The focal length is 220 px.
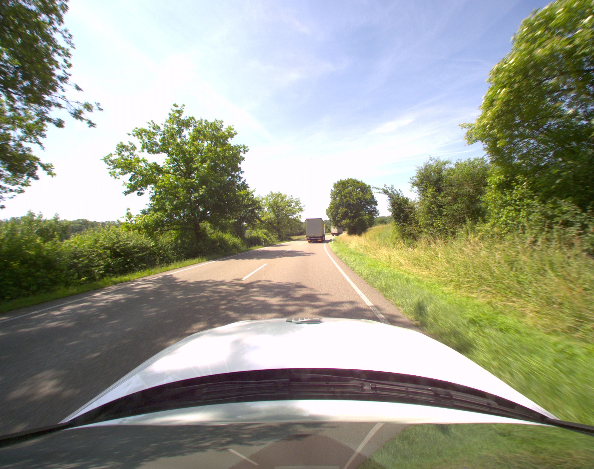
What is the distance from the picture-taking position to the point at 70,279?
26.2 feet

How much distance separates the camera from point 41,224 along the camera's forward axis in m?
21.1

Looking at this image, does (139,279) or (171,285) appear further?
(139,279)

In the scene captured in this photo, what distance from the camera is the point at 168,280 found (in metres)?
8.04

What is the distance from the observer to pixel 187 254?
15.7 metres

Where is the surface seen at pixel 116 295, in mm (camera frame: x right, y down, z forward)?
(-4982, 1662, 5991)

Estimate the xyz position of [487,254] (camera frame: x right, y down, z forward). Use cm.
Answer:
(511, 59, 610)

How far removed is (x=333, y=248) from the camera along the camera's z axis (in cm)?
2077

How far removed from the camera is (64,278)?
7965mm

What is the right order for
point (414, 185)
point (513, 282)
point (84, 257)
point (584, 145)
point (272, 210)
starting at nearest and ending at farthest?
1. point (513, 282)
2. point (584, 145)
3. point (84, 257)
4. point (414, 185)
5. point (272, 210)

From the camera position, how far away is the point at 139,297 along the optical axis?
18.6 ft

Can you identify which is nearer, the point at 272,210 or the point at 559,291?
the point at 559,291

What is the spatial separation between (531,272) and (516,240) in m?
1.71

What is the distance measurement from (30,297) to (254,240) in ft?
86.6

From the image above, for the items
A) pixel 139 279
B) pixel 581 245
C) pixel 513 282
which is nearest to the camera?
pixel 513 282

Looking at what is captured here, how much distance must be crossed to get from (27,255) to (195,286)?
5301 mm

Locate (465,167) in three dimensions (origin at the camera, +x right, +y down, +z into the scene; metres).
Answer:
(7.33, -2.89, 9.92)

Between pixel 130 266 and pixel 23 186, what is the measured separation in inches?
182

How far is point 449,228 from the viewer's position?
10935 millimetres

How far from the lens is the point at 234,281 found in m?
7.37

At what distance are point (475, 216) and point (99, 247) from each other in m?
16.7

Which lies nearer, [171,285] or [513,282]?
[513,282]

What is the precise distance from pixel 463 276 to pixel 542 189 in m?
3.00
